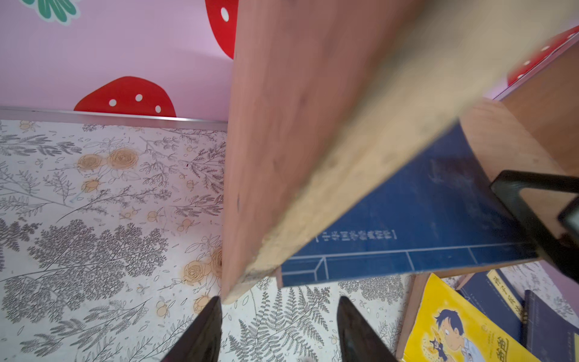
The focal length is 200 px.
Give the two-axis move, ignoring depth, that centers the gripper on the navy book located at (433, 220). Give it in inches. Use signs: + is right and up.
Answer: [+3.7, +0.7]
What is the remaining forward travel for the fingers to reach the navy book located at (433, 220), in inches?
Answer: 1.6
